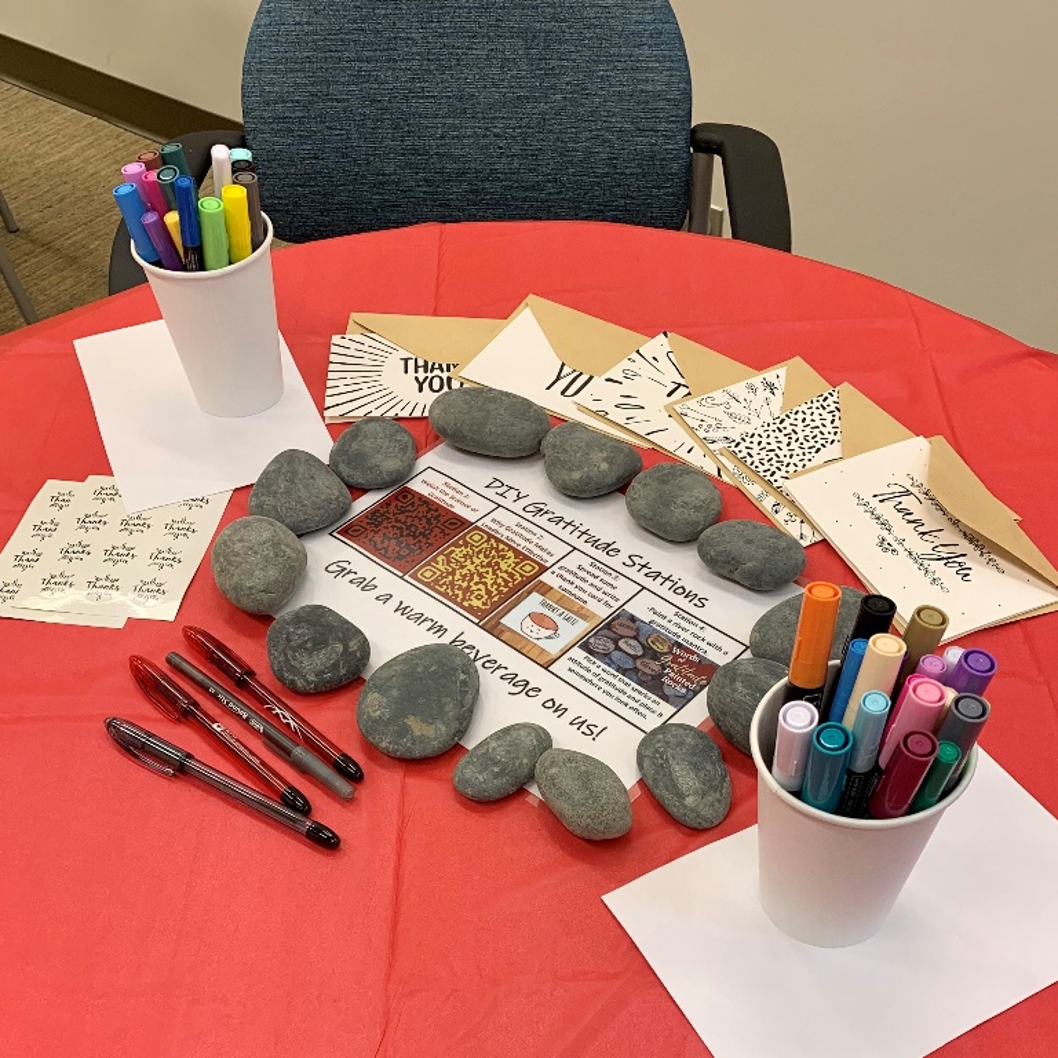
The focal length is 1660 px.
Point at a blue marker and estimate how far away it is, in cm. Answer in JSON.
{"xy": [864, 754], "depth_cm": 68.2}
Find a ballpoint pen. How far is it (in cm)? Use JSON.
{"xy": [211, 777], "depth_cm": 83.0}
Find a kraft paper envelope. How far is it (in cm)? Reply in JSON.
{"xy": [429, 334], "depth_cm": 112.0}
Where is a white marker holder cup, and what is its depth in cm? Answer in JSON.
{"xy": [830, 852], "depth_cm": 70.9}
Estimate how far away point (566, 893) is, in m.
0.79
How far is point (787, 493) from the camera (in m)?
0.99
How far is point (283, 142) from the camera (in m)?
1.39
